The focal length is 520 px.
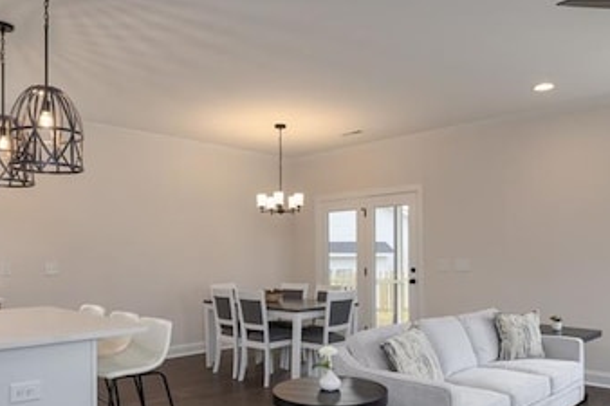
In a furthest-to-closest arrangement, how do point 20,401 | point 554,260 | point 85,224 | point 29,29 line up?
point 85,224, point 554,260, point 29,29, point 20,401

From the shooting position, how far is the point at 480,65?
4301 mm

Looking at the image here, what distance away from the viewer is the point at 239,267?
7584mm

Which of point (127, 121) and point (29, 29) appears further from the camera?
point (127, 121)

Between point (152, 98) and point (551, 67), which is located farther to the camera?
point (152, 98)

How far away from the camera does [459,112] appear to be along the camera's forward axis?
5.69m

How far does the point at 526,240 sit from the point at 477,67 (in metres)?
2.14

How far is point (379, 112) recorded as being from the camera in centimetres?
576

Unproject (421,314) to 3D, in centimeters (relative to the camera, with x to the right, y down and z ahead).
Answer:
(152, 146, 644)

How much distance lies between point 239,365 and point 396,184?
3.08 metres

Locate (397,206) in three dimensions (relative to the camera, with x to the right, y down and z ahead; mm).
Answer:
(1265, 68, 6832)

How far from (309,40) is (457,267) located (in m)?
3.43

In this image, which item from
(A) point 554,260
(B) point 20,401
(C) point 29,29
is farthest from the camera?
(A) point 554,260

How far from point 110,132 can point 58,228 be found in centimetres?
128

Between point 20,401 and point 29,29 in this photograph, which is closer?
point 20,401

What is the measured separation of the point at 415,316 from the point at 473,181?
1908 millimetres

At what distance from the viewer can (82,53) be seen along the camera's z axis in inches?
168

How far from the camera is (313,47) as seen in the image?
4.03 m

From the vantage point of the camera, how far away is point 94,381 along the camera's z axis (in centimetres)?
270

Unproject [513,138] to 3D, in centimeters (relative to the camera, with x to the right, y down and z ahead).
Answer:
(235, -71, 570)

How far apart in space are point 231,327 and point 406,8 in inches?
146

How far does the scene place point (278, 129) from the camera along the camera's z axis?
6482 mm

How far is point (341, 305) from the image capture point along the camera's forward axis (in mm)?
5457
